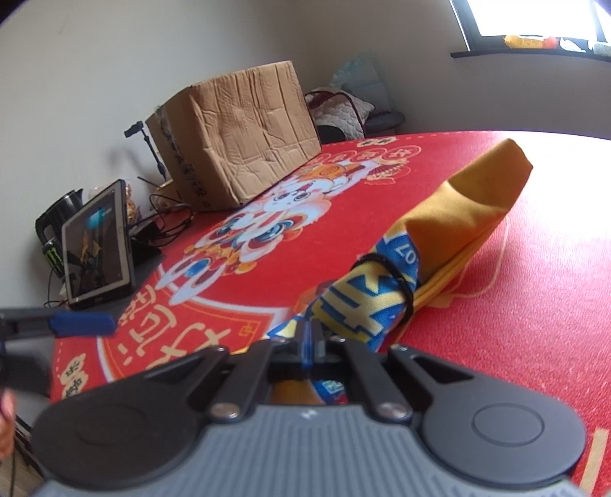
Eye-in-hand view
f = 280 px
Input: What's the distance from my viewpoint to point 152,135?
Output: 19 inches
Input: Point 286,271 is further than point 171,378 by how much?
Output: 8 inches
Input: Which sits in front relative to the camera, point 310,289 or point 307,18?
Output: point 310,289
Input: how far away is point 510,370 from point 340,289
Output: 4 inches
